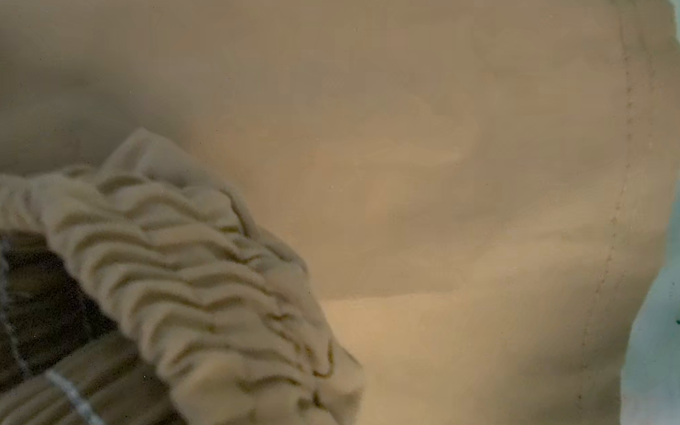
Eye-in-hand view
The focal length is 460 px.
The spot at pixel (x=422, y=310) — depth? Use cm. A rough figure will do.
I'd say 17 centimeters.
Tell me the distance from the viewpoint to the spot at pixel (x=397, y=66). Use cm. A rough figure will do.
The camera is 17 centimeters from the spot at pixel (x=397, y=66).
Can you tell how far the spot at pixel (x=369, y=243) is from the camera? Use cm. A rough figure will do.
Somewhere near 16 centimeters.
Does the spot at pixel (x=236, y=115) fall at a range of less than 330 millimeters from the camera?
yep
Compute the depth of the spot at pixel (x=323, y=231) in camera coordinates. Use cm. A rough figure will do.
It's 15 centimeters away.
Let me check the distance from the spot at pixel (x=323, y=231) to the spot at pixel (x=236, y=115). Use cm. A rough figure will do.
The distance is about 4 centimeters.
